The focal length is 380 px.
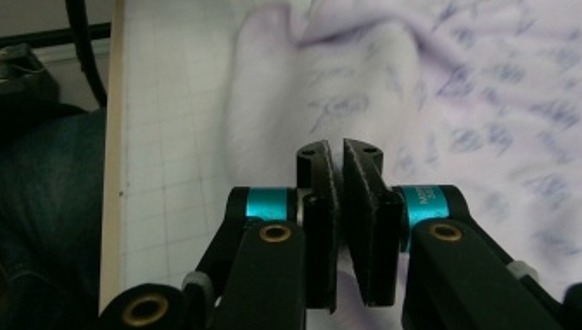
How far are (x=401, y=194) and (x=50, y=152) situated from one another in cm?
38.4

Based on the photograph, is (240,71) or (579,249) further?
(240,71)

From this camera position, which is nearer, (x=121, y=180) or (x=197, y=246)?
(x=197, y=246)

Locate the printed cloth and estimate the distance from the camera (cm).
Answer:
(484,99), 27.4 cm

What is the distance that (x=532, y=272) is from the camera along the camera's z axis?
0.214 feet

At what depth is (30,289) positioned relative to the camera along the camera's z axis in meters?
0.305

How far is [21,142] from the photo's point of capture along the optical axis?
37.4 centimetres

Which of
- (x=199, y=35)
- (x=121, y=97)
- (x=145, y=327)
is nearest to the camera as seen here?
(x=145, y=327)

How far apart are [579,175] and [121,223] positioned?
284 mm

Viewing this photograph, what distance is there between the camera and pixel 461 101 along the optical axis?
273 mm

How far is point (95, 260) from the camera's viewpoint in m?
0.348

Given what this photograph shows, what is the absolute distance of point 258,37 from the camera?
1.068 feet

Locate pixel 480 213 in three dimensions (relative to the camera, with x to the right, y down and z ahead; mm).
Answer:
(112, 29, 220)

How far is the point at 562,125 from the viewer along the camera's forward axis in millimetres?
256

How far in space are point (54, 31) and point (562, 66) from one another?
1.544m

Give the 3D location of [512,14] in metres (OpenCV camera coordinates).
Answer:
(0.203, -0.138, 0.337)

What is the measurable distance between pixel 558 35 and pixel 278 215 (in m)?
0.352

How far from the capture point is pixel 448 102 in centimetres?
27.3
